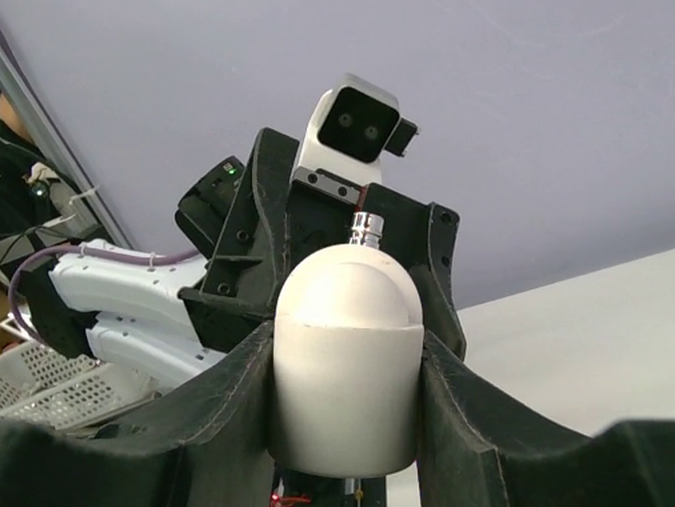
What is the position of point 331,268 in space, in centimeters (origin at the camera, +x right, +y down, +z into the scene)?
(-0.1, 0.3, 11.3)

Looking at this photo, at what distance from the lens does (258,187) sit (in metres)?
0.267

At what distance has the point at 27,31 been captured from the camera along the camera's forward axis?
677mm

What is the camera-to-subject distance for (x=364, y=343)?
4.14 inches

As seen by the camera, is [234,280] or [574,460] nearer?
[574,460]

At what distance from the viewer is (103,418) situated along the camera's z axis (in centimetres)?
80.7

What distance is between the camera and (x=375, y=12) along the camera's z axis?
0.633m

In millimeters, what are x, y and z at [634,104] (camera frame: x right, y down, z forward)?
(379, -190, 656)

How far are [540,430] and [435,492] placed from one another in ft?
0.092

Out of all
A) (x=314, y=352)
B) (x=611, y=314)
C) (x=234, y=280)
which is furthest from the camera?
(x=611, y=314)

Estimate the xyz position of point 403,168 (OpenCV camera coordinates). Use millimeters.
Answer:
(91, -116, 720)

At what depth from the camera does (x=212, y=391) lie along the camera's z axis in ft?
0.309

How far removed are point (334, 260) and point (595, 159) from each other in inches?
26.96

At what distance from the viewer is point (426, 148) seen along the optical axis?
70.4 cm

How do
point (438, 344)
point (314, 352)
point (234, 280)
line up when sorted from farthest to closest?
point (234, 280) → point (438, 344) → point (314, 352)

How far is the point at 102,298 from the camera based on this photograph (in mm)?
496

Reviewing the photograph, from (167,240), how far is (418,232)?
0.575 meters

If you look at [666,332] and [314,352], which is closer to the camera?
[314,352]

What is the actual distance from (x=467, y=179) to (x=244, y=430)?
0.673m

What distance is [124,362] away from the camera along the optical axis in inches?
21.30

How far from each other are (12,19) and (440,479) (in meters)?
0.793

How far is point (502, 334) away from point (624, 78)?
0.355 m

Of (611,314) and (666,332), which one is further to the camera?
(611,314)
